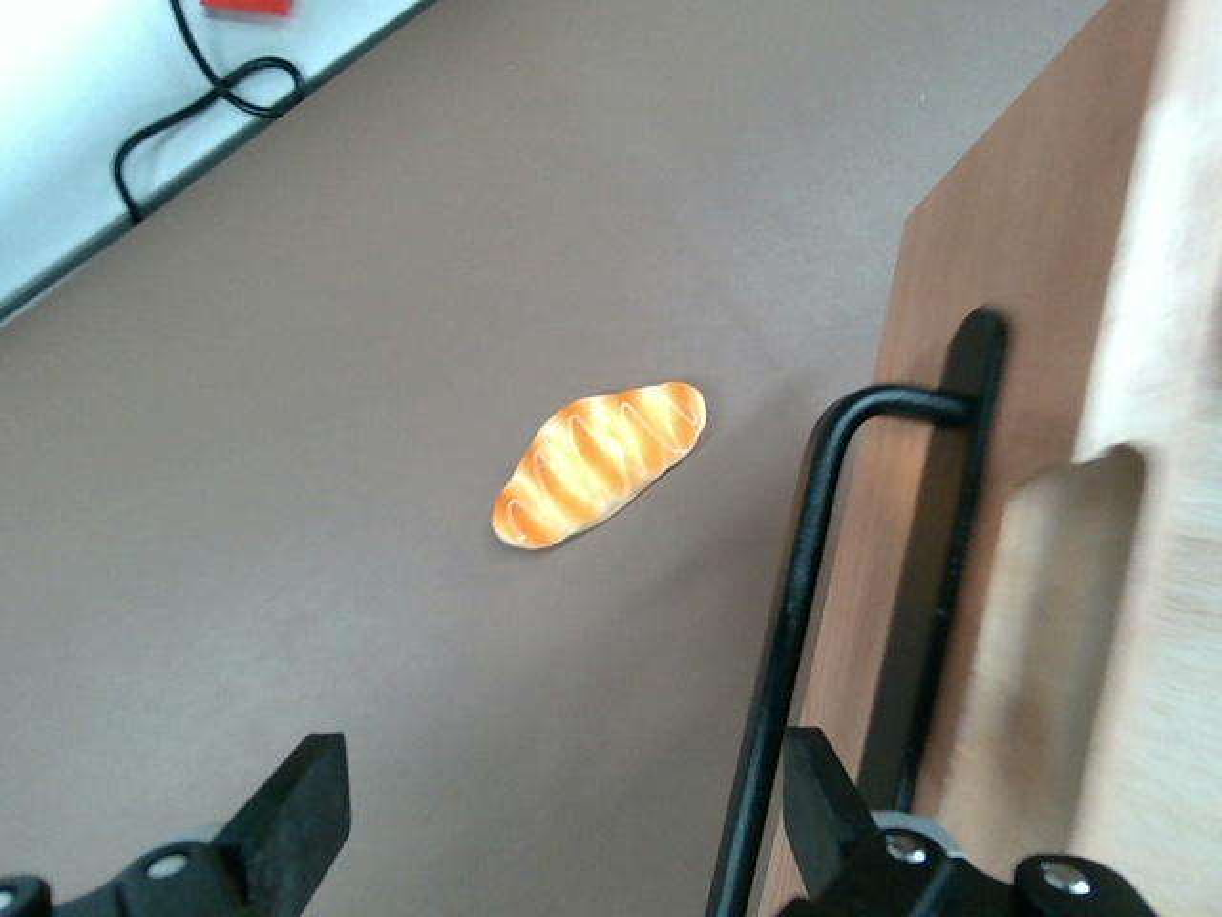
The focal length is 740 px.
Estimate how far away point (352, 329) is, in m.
0.411
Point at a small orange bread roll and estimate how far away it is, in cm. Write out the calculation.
Position in the image: (596, 465)
Endpoints: (496, 535), (684, 384)
Span in the image = sqrt((684 - 496)^2 + (535 - 384)^2) = 241 px
Physical span: about 12.8 cm
Distance = focal length * physical span / span in the image = 740 * 12.8 / 241 = 39.3 cm
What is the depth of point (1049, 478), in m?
0.156
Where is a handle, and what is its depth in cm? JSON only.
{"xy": [791, 631], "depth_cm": 18.0}
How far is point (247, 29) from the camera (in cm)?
41.6
